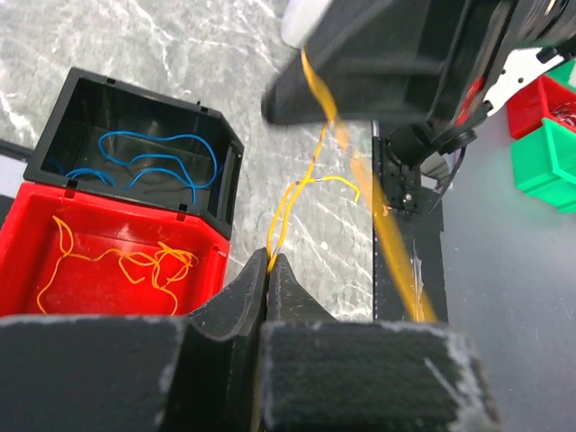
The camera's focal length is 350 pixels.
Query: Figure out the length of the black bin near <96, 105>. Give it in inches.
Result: approximately 7.2 in
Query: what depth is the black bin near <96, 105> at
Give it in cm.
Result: approximately 35.4 cm
